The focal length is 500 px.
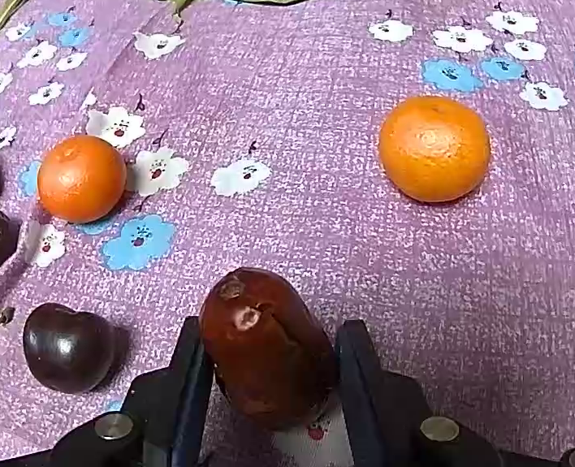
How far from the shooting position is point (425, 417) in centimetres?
8.4

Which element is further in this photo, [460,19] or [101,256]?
[460,19]

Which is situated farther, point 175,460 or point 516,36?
point 516,36

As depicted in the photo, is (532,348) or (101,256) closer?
(532,348)

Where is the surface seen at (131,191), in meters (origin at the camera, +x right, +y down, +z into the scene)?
(-0.059, -0.016, 0.181)

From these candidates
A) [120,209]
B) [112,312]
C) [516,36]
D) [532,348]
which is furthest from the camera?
[516,36]

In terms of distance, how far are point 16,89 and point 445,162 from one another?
22.5 cm

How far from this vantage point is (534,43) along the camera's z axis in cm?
20.6

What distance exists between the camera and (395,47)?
0.212 meters

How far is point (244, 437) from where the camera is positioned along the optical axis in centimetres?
12.4

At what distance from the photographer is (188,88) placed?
0.211 m

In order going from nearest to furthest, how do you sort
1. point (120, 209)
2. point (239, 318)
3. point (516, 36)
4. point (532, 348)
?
point (239, 318), point (532, 348), point (120, 209), point (516, 36)

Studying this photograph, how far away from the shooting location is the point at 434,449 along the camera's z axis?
73 mm

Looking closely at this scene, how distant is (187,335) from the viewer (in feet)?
0.355

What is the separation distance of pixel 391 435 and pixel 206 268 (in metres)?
0.092

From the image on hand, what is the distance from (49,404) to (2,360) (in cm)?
2.7

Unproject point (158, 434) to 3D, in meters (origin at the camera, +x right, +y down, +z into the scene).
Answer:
(-0.021, 0.034, 0.078)

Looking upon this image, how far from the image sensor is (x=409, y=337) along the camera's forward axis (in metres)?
0.135

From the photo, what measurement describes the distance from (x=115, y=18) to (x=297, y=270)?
207mm

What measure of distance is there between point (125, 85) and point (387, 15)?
0.133 m

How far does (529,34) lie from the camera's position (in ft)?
0.690

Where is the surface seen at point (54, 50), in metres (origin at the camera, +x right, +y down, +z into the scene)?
(-0.136, -0.106, 0.256)

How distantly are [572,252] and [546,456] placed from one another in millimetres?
66
